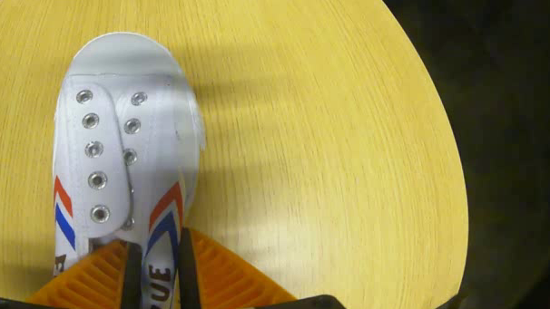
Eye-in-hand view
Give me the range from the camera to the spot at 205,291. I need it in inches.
3.9 in
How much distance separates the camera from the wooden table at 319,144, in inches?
8.7 in
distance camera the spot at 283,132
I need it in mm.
216 mm
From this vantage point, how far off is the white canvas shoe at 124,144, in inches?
5.4 in
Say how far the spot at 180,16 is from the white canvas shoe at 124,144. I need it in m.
0.167 m
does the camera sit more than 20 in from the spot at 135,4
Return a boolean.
false
